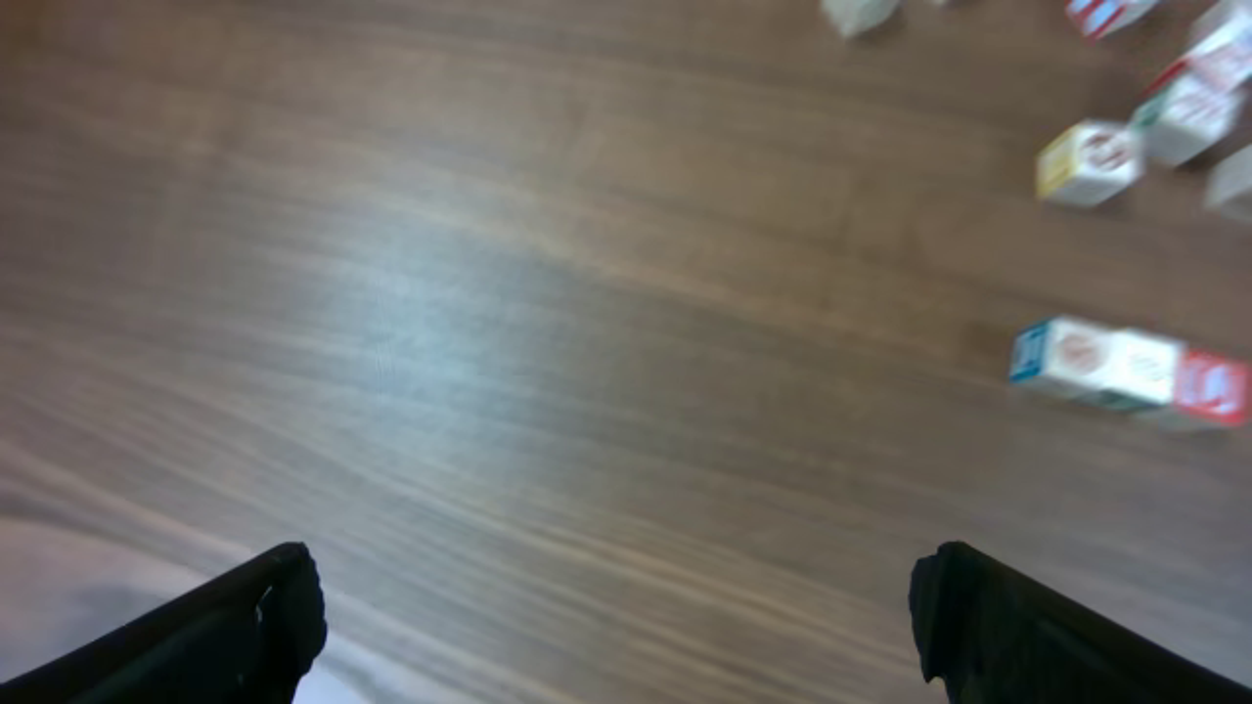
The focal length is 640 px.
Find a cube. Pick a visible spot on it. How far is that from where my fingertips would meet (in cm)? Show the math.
Where the fingertips would meet: pixel (620, 577), depth ≈ 9.5 cm
Cube: pixel (1092, 157), depth ≈ 32.3 cm
Ahead = object depth - fingertip depth = 32.3 - 9.5 = 22.8 cm
Right of the fingertips ≈ 24.0 cm
Down from the fingertips ≈ -13.4 cm
Total distance = √(ahead² + right² + down²) = √(22.8² + 24.0² + (-13.4)²) = 35.7 cm
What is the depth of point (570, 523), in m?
0.32
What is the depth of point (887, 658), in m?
0.30
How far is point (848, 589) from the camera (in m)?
0.31
